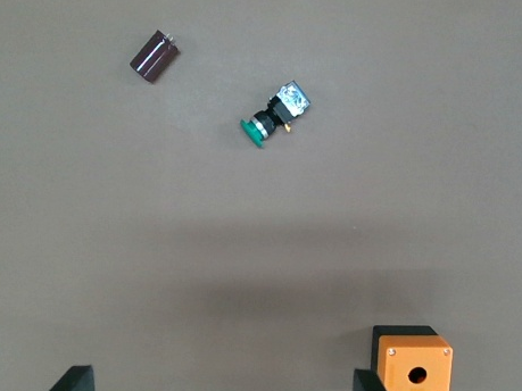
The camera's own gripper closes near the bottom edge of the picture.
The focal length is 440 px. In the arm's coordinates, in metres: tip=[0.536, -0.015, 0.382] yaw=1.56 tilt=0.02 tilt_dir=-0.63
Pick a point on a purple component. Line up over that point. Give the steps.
Purple component: at (158, 51)
Spot straight below the gripper: (248, 224)
Offset right in the image ≈ -0.098 m
Offset up in the image ≈ 0.200 m
Image right, in the arm's axes = (cos(yaw), sin(yaw)) = (cos(1.56), sin(1.56)) = (0.011, 1.000)
Image up, in the arm's axes = (-sin(yaw), cos(yaw)) = (-1.000, 0.011)
Move = offset right × image right + offset up × image up = -0.098 × (0.011, 1.000) + 0.200 × (-1.000, 0.011) = (-0.201, -0.096) m
Target = tip + move = (0.536, -0.015) + (-0.201, -0.096) = (0.335, -0.111) m
Length of the move = √((-0.201)² + (-0.096)²) = 0.223 m
Already lined up (within 0.02 m)? 0.223 ≥ 0.02, so no
